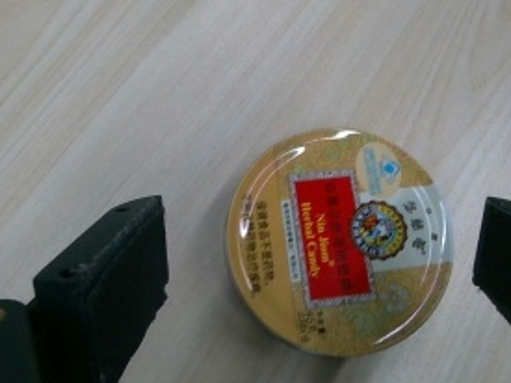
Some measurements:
The physical width of the round gold candy tin comes out to 0.07 meters.
